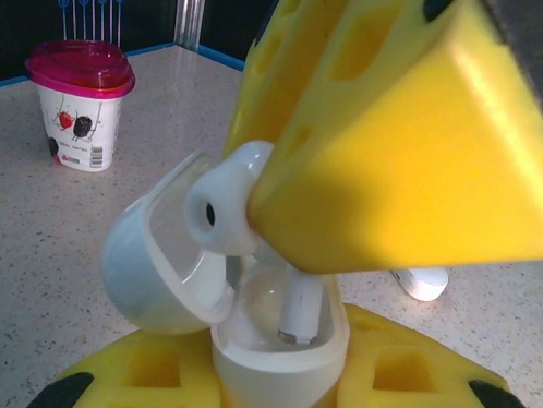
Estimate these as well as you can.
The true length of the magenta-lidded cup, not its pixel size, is 5.0 inches.
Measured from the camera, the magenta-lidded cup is 14.7 inches away.
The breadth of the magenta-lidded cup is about 3.4 inches.
